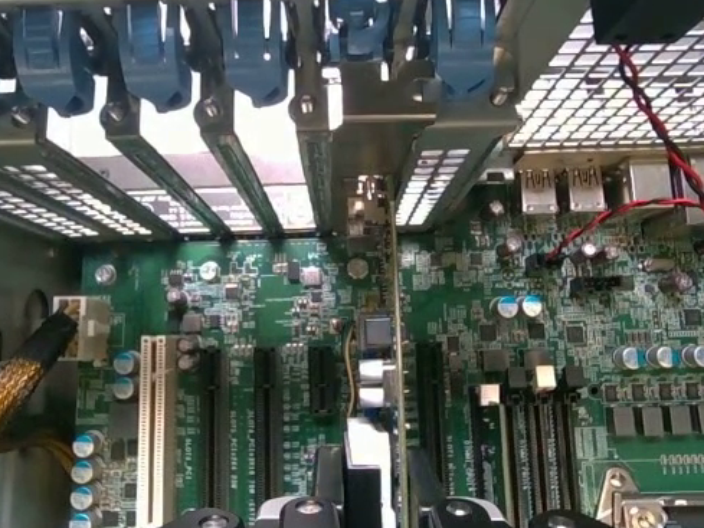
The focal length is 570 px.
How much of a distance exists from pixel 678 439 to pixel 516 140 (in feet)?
0.42

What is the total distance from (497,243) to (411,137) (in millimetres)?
111

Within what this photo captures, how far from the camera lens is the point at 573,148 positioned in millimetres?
197

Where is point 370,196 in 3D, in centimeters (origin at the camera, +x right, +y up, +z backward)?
(0.6, 2.0, -17.2)

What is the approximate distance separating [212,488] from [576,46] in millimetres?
187

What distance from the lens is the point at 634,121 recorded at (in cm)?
17.7

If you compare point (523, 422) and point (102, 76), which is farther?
point (523, 422)

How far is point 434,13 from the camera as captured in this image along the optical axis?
0.356 ft

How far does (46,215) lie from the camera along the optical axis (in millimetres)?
177

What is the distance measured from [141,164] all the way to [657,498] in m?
0.21

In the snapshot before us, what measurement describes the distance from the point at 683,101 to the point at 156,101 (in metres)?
0.14

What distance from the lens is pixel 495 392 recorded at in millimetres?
199

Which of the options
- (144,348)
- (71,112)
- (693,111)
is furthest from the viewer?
(144,348)

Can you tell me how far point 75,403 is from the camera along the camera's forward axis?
0.704ft

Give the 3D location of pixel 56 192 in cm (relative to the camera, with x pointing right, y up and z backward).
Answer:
(-8.3, 2.0, -15.4)

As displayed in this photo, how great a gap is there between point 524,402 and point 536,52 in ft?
0.43

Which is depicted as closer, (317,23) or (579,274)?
(317,23)

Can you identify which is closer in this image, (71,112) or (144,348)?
(71,112)

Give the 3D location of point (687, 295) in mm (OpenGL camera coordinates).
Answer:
(130, -12, -225)

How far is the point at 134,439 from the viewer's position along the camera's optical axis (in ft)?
0.69

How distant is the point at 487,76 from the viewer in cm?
11.2

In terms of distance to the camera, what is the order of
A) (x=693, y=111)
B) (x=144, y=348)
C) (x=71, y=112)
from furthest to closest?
(x=144, y=348), (x=693, y=111), (x=71, y=112)

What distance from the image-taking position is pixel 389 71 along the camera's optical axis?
11.8 centimetres
